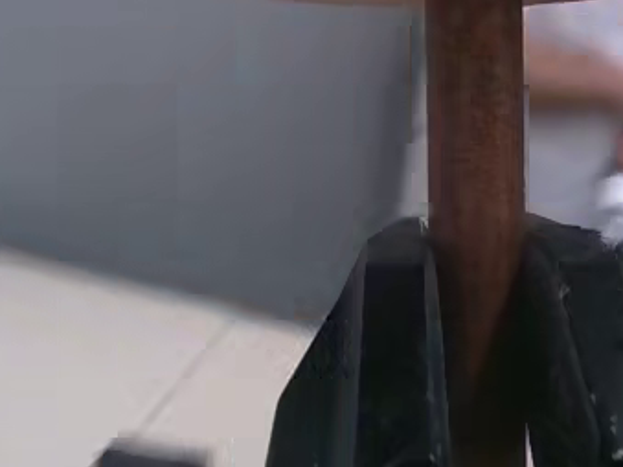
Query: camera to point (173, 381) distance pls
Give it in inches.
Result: 24.4 inches
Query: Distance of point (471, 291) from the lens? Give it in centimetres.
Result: 8.4 centimetres
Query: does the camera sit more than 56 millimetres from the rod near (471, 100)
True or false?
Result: true
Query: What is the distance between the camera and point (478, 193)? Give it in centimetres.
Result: 8.3 centimetres
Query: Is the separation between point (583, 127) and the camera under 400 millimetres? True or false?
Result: false
